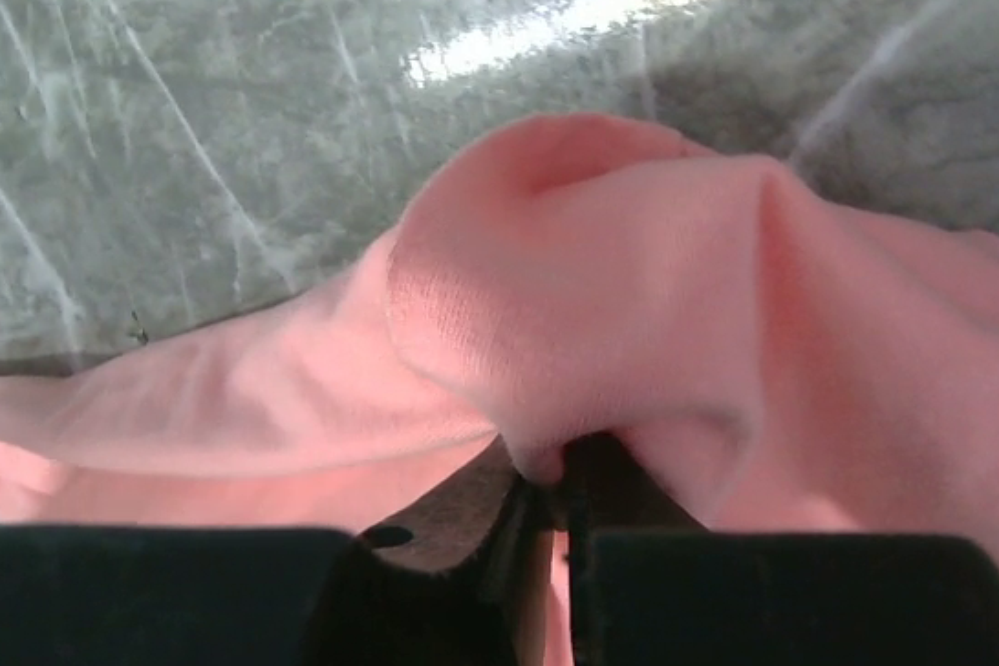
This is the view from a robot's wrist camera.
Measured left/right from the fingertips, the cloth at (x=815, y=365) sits 51 mm to the right.
